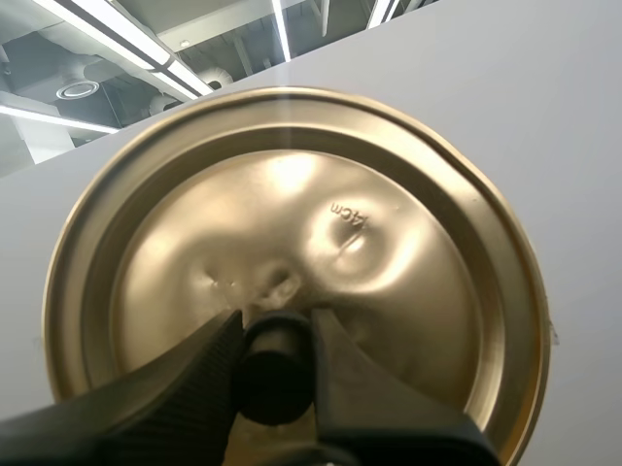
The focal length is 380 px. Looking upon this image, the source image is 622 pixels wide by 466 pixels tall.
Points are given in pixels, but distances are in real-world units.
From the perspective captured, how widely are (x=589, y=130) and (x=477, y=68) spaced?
4.30 inches

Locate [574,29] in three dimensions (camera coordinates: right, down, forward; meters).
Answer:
(0.227, -0.180, 0.331)

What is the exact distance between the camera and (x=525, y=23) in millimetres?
335

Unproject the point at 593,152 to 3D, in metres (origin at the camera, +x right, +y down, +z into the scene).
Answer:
(0.236, -0.068, 0.320)

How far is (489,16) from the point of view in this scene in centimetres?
33.9

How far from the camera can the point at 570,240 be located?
1.063 feet

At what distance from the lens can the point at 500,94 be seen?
0.33 metres

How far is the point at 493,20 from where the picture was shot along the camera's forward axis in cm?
33.8

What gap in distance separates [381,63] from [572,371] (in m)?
0.36

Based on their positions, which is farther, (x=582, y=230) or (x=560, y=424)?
(x=560, y=424)

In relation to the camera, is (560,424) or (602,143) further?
(560,424)

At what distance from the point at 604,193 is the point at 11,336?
54.2 cm

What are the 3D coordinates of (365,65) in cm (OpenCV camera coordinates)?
(4.5, -15.6, 35.2)

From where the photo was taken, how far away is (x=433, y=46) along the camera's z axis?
34.3 cm

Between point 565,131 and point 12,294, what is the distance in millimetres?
514

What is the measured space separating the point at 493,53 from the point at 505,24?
3.0cm

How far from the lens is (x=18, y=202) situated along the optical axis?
1.142 ft

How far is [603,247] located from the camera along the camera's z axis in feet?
1.06

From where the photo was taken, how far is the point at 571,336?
1.206 ft

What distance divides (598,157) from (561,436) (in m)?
0.29
